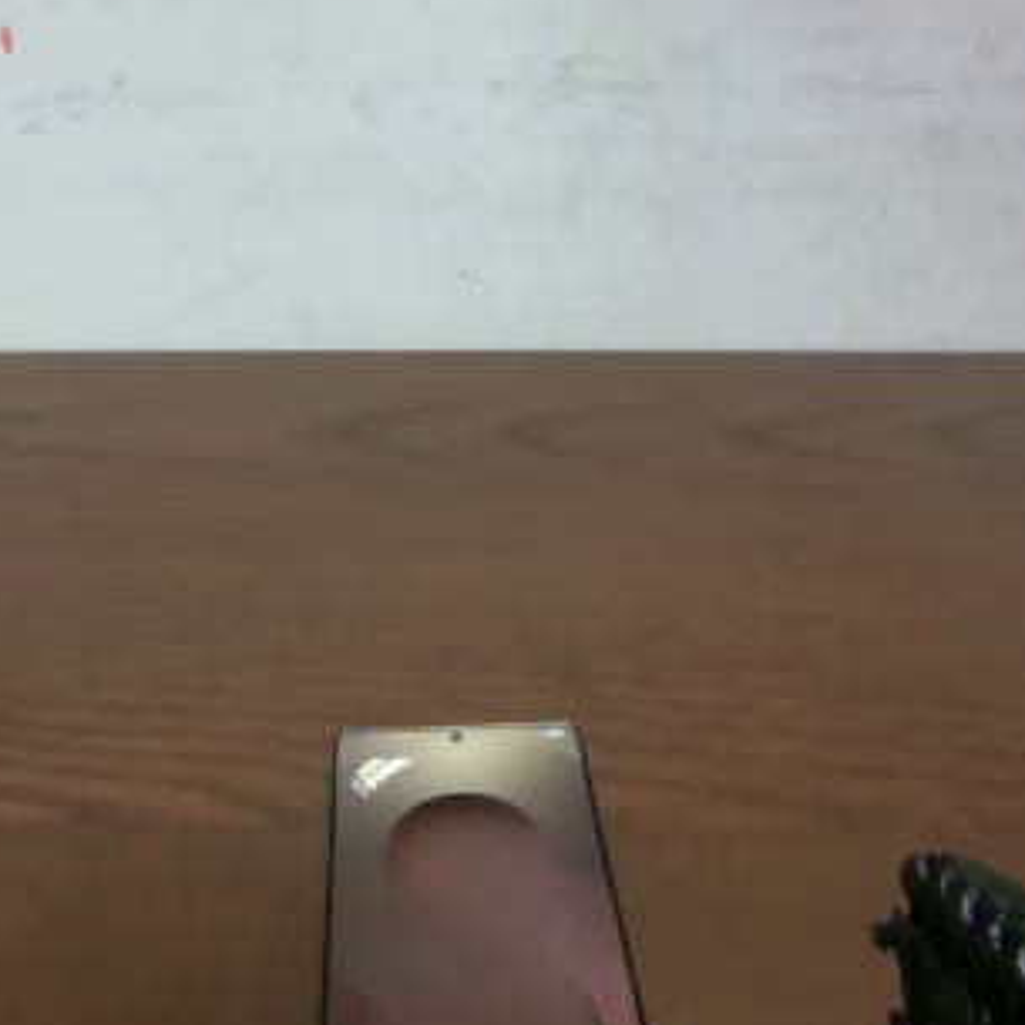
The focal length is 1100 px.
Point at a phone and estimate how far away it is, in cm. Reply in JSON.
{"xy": [485, 1016], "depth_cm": 26.1}
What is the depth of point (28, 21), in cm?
52.9
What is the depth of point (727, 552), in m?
0.438
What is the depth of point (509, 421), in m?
0.535
